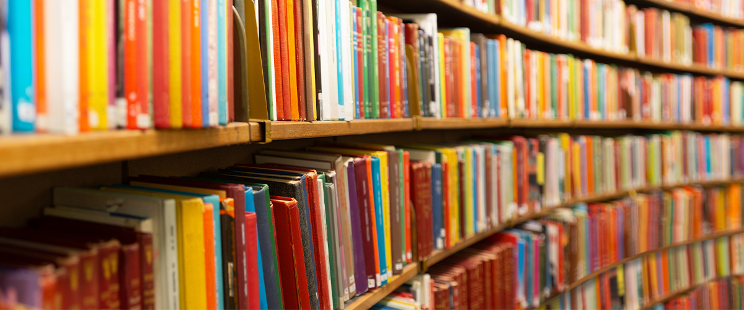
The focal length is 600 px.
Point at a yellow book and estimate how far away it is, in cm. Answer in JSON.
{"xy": [384, 194], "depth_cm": 103.3}
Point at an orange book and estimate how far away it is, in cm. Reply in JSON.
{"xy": [372, 219], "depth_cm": 100.3}
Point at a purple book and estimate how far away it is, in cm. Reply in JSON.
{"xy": [356, 229], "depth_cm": 96.5}
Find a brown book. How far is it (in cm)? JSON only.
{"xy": [395, 210], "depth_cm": 106.4}
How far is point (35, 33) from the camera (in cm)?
53.5
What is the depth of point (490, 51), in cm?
140.7
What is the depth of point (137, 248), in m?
0.62
